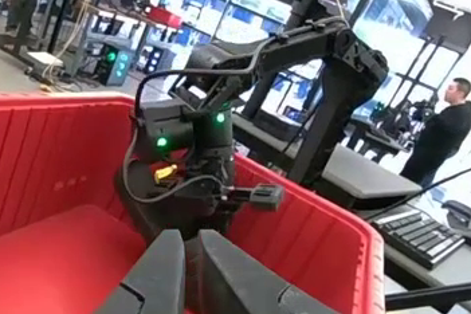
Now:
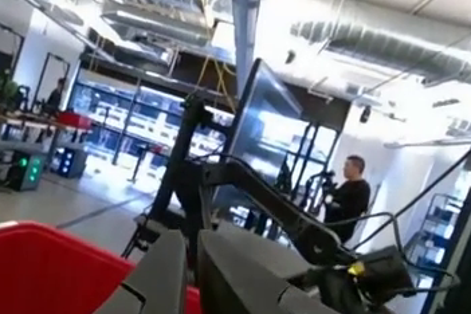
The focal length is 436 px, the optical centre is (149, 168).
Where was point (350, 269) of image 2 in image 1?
moved
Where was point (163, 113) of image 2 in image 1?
[258, 17]
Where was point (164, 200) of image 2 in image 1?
[257, 100]
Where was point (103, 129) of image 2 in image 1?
[194, 30]
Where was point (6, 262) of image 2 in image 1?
[101, 131]
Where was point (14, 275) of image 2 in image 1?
[107, 146]
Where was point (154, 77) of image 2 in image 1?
out of view
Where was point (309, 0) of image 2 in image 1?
out of view
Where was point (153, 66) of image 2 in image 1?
out of view
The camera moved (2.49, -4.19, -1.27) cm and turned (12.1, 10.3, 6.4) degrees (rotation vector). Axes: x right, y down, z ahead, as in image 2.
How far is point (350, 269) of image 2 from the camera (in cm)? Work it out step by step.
Same point in image 1: it moved, so can't triangulate
Depth: about 65.6 cm
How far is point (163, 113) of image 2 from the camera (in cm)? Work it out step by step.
Same point in image 1: (258, 17)
Lens distortion: small
Without the rotation = (258, 17) rotated by (-12.1, -10.3, -6.4) degrees = (163, 111)
Parallax in y = 111 - 113 = -2 px, too small to triangulate
Depth: about 589.0 cm
